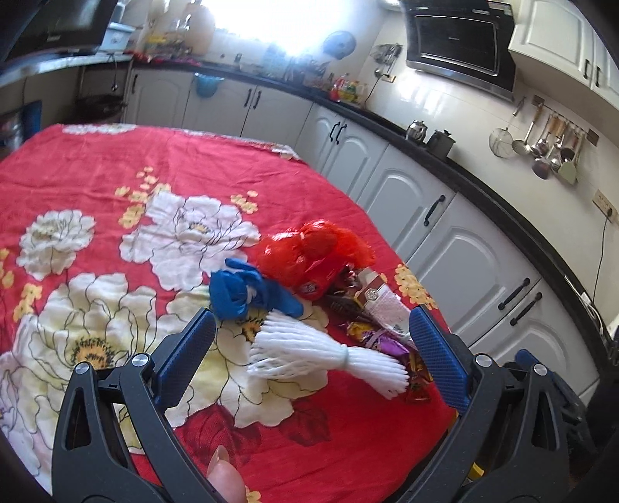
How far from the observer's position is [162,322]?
0.16m

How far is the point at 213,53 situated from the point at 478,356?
2209 millimetres

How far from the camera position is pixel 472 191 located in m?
0.60

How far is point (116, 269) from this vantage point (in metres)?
0.17

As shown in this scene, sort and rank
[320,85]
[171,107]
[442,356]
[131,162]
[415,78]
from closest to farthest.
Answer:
[442,356], [131,162], [171,107], [415,78], [320,85]

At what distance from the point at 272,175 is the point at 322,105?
1.21 meters

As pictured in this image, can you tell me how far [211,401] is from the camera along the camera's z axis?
5.32 inches

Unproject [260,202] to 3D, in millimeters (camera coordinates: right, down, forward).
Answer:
(-77, -70, 366)

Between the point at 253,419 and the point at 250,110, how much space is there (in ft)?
5.31

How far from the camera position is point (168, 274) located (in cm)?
19.9

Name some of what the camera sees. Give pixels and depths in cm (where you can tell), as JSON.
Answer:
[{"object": "crumpled blue glove", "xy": [247, 290], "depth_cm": 20.8}, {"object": "white foam net", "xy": [329, 358]}, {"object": "red flowered tablecloth", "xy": [116, 162], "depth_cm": 29.0}, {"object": "red plastic bag", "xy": [313, 251], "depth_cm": 24.4}]

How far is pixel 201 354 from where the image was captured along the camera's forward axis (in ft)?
0.29

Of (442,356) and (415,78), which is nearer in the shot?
(442,356)

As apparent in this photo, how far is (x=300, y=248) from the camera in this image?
23.9 cm

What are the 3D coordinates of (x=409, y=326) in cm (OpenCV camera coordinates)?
(5.1, 4.1, 10.9)

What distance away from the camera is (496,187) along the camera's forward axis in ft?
3.10

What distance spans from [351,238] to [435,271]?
2.041ft

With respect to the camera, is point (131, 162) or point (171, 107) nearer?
point (131, 162)
